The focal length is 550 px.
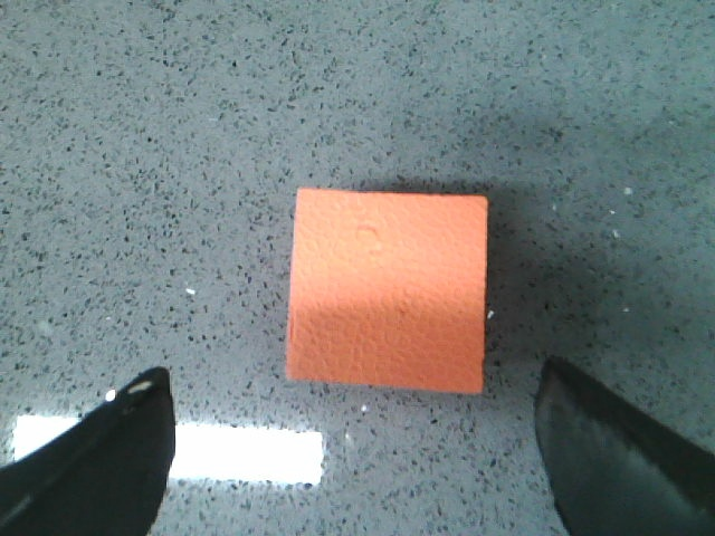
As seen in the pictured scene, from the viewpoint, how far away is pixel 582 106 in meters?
0.238

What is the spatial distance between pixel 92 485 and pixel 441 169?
0.614 feet

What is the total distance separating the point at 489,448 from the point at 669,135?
0.152 metres

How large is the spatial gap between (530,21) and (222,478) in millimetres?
234

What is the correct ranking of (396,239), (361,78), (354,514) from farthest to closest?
(361,78) > (354,514) > (396,239)

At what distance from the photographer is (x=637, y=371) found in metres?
0.224

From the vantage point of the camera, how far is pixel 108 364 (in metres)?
0.231

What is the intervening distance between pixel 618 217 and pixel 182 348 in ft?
0.625

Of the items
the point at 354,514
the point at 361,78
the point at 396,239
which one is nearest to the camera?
the point at 396,239

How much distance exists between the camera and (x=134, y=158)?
0.241 m

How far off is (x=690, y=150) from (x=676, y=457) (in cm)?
20.0

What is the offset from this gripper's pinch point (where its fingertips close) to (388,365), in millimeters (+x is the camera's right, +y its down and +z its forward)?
(7, 2, 50)

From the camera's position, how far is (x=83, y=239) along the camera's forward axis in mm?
237

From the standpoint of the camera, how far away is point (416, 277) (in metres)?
0.170

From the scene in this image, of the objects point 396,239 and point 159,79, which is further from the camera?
point 159,79

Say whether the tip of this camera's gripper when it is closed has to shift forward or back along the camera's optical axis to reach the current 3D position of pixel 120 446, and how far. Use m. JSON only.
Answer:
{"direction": "back", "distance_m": 0.027}

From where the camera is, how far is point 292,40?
245 mm

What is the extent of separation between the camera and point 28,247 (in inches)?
9.35

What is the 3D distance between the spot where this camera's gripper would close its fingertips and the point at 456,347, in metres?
0.058

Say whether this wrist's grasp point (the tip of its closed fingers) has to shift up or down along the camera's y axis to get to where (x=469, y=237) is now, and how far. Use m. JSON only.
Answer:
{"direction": "up", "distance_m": 0.037}

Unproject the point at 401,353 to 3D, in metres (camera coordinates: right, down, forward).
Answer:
(0.015, 0.030, 0.167)

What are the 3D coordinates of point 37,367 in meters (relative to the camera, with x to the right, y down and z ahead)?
(-0.132, 0.047, 0.231)

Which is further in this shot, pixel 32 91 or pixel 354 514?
pixel 32 91

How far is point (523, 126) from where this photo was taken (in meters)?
0.238

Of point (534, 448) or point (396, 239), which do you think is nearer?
point (396, 239)

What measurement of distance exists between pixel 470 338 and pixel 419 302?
1.9 centimetres

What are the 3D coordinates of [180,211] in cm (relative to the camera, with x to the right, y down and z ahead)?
(-7.5, -1.9, 23.8)
